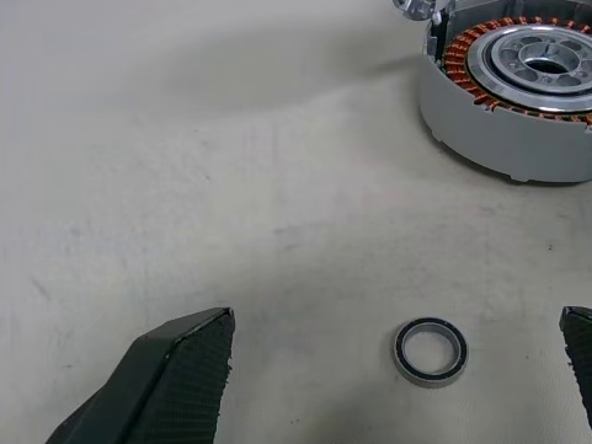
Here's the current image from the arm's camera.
Is the measured width of the round silver-grey metal puck above 3 centimetres? Format: JSON
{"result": false}
Please state whether the round silver-grey metal puck is down or up from the lid in the image frame. Format: JSON
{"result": "down"}
In which direction, left or right, would the round silver-grey metal puck need to slide to be horizontally centred in this wrist-camera image? Format: JSON
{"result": "left"}
